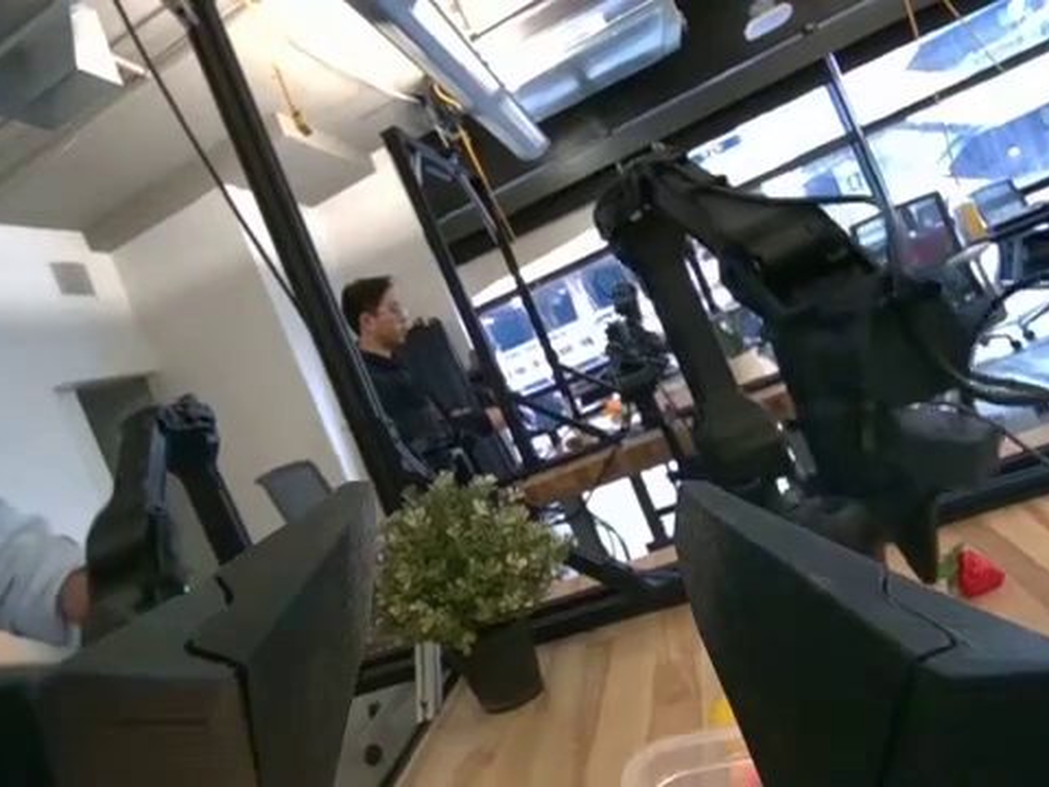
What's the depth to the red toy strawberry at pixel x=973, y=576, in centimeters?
52.8 cm
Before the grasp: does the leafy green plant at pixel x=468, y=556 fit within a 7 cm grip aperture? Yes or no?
No
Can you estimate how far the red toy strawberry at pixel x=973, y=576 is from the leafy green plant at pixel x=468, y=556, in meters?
0.392 m
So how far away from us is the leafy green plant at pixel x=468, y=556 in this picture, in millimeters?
627 mm
